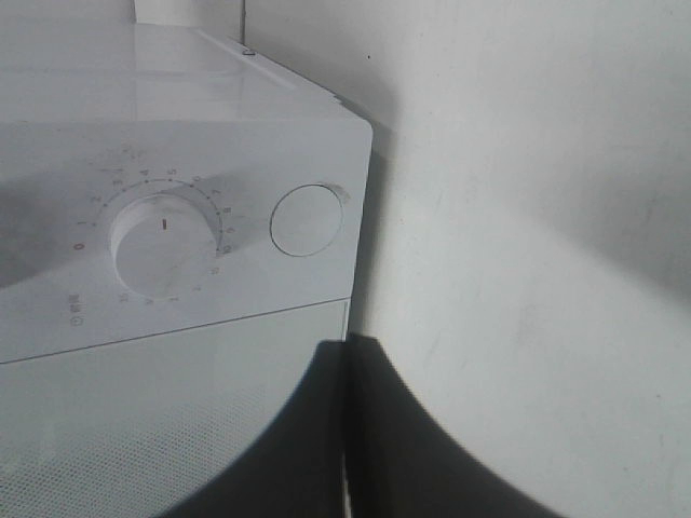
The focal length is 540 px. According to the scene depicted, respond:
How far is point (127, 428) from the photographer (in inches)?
10.05

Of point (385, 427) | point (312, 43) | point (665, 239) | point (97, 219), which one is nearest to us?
point (385, 427)

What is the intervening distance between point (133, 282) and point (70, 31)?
25.6cm

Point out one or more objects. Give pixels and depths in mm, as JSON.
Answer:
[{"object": "round door button", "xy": [307, 219], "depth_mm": 249}]

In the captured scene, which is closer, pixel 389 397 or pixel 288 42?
pixel 389 397

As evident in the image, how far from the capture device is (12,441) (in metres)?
0.231

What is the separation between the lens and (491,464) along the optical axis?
0.216m

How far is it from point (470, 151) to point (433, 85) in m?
0.038

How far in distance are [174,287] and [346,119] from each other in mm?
104

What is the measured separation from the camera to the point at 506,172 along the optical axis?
0.196 metres

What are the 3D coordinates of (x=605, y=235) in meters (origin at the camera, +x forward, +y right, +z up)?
(0.162, 0.078, 0.000)

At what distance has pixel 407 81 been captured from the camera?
247mm

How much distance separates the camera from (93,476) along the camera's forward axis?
257 mm

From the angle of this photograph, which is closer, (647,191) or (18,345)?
(647,191)

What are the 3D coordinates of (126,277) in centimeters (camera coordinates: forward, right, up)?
(20.5, -8.3, -1.5)

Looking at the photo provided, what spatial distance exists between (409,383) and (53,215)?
0.173 m

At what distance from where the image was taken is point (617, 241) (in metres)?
0.159

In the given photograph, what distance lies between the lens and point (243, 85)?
28.4 cm
